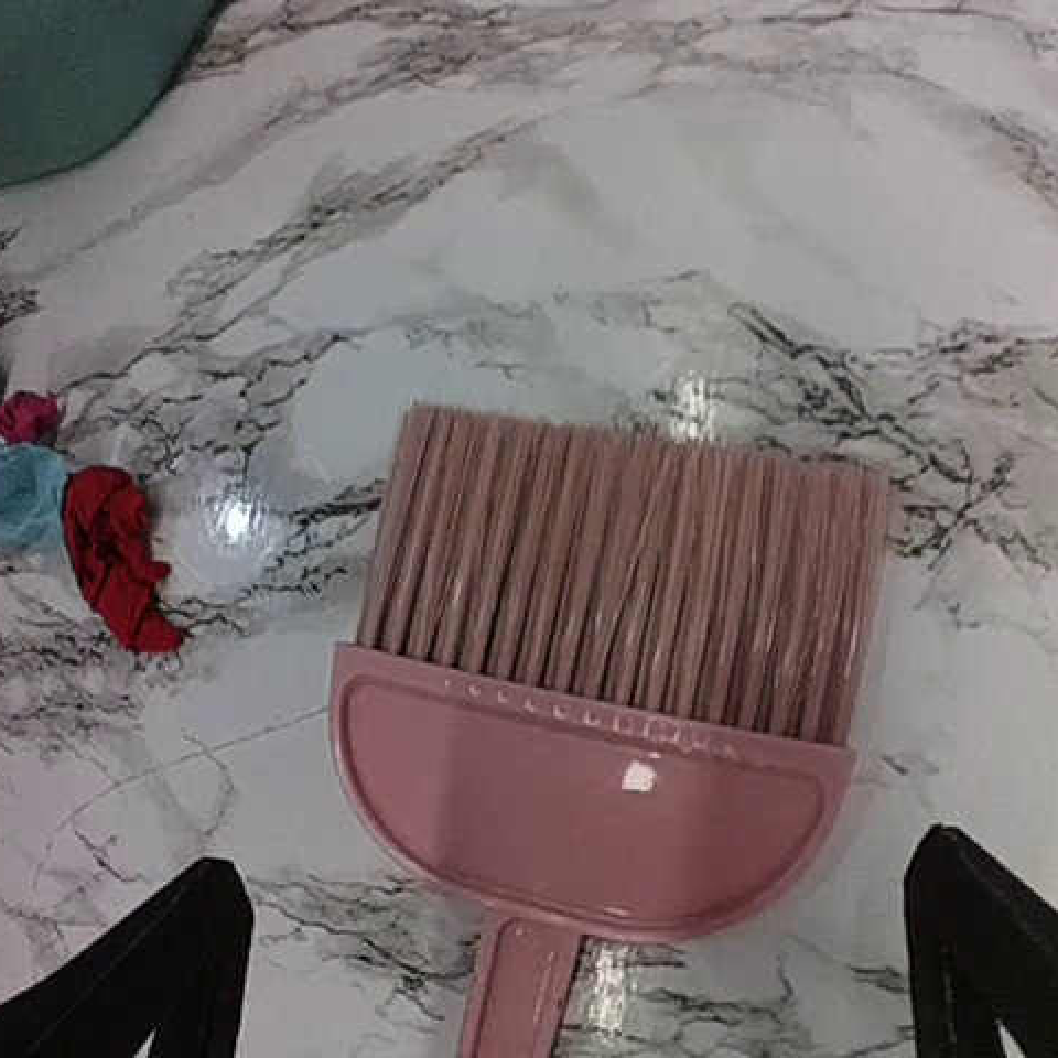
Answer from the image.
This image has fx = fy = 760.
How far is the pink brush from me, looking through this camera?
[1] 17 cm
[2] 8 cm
[1]
